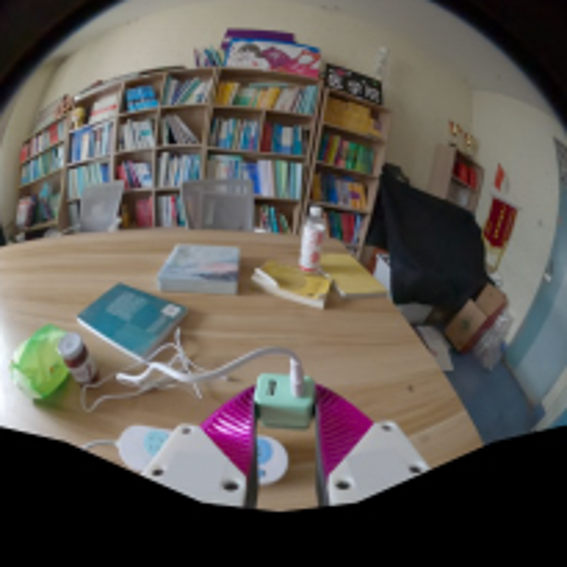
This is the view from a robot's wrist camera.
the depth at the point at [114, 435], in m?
The camera is 0.239 m from the point at [114, 435].

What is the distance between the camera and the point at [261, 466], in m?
Roughly 0.240 m from the viewpoint.

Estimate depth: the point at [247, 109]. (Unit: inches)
It's about 57.9 in away.

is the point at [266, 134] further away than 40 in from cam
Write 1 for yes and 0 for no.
1

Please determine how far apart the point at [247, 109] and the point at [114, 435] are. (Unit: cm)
My estimate is 199.0 cm.

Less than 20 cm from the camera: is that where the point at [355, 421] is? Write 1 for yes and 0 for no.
1

